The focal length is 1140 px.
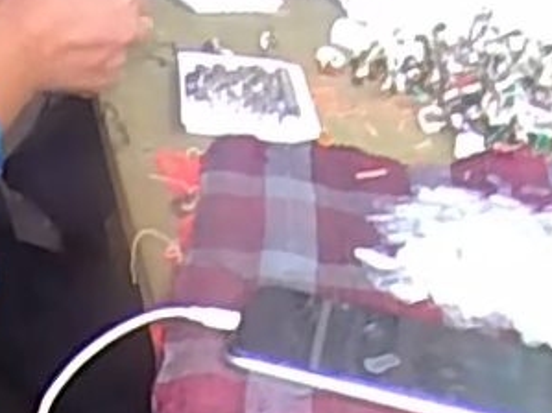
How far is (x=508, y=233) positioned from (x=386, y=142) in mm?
175

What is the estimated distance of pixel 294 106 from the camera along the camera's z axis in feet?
2.635

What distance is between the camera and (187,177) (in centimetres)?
69.0

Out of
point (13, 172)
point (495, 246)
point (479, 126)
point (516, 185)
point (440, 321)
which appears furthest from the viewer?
point (13, 172)

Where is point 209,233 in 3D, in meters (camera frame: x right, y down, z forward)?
(-0.035, 0.014, 0.606)

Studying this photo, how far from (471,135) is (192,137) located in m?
0.200

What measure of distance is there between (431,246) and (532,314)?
74mm

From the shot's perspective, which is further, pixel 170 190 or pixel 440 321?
pixel 170 190

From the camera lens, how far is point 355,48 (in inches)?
37.20

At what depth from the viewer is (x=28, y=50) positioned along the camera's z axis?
27.97 inches

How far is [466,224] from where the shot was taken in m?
0.660

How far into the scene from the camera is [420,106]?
85.9 centimetres

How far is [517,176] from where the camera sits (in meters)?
0.710

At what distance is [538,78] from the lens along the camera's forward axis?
2.770 feet

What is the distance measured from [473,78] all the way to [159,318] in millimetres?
397

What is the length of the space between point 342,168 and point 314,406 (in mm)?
259

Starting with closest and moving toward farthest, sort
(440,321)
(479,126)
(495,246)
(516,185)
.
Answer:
(440,321), (495,246), (516,185), (479,126)

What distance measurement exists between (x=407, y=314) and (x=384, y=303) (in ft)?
0.041

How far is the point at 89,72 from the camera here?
0.738m

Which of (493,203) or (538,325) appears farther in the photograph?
(493,203)

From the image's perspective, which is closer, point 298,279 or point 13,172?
point 298,279

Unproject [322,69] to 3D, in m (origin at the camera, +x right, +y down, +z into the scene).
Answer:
(0.036, -0.108, 0.908)

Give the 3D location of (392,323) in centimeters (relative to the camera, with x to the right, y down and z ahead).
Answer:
(5.5, 5.6, 54.4)
